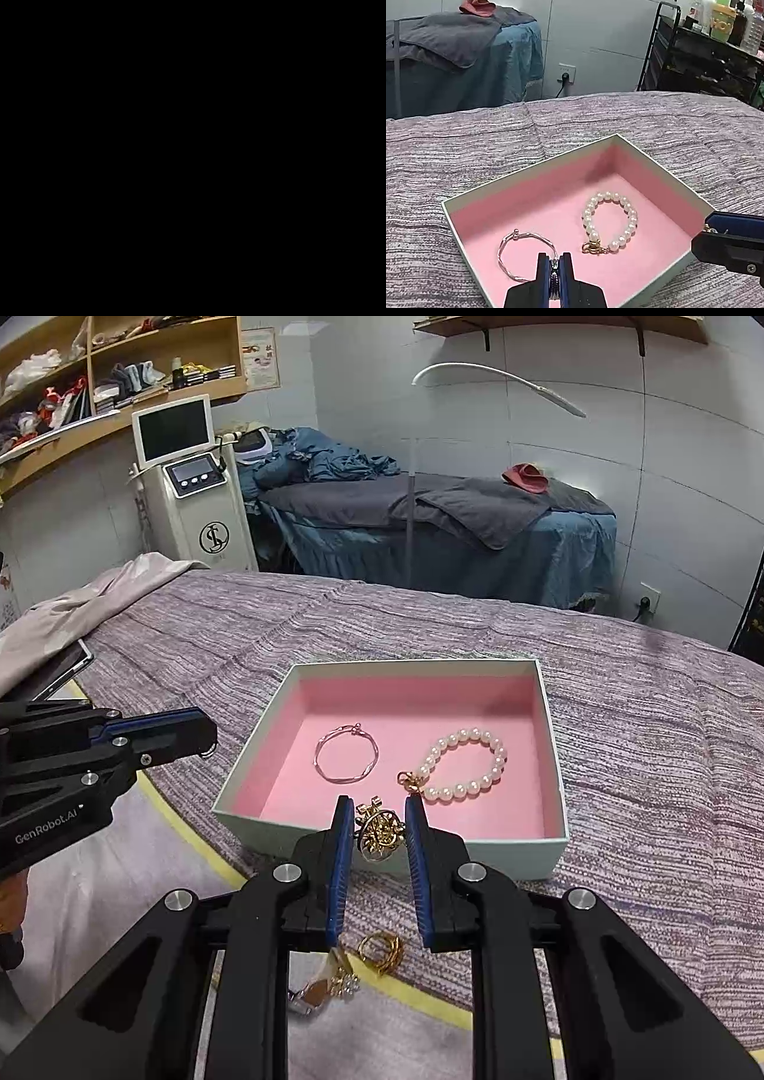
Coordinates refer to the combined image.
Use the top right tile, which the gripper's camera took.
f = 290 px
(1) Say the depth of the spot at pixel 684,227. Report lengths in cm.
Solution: About 26.8 centimetres.
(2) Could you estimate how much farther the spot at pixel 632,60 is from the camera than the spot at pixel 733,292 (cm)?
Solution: The spot at pixel 632,60 is farther by 113.9 centimetres.
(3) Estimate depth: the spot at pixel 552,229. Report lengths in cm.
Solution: 26.3 centimetres, roughly.
